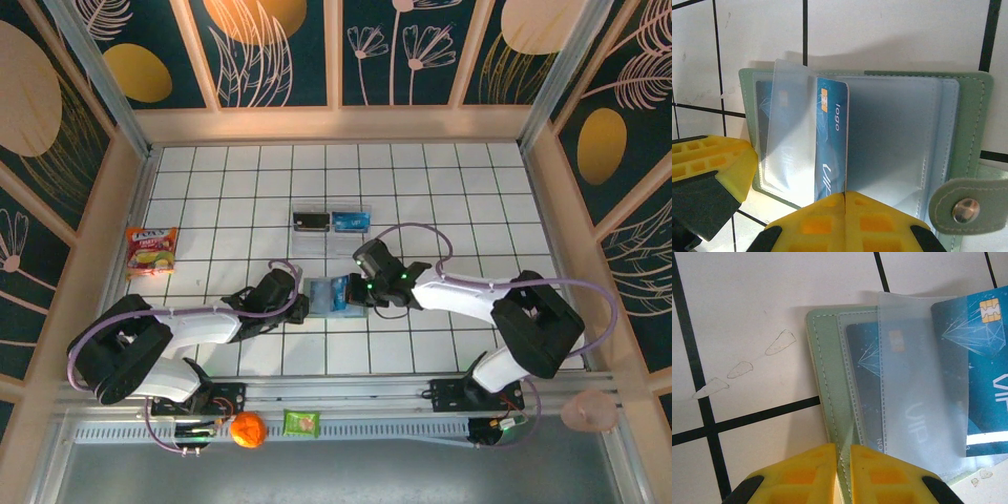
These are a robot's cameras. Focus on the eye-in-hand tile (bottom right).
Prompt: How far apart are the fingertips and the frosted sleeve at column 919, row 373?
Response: 5.7 cm

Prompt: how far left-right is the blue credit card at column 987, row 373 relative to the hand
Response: 7.6 cm to the right

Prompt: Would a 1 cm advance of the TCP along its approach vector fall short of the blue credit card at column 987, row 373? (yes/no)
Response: yes

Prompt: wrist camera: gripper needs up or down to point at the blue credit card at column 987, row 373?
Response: up

